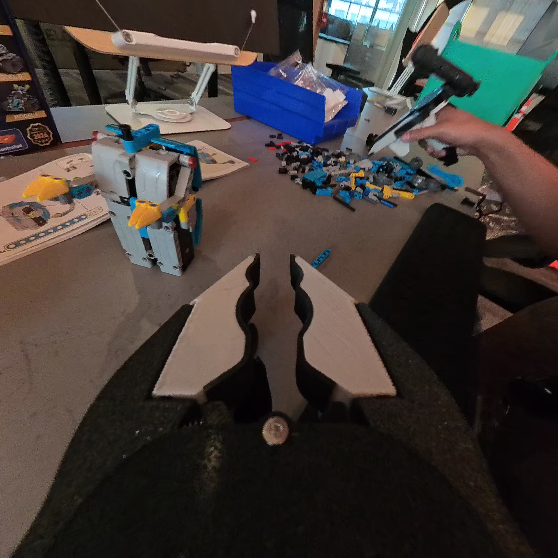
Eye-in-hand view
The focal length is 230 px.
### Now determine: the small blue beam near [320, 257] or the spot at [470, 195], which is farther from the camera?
The spot at [470, 195], by depth.

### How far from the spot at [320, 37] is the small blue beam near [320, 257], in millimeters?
5565 millimeters

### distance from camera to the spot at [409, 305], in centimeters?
Close to 25 centimeters.

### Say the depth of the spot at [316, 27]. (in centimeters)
338 centimeters from the camera.

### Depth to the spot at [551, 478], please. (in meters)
About 0.16 meters from the camera.

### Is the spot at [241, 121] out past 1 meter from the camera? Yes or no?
No

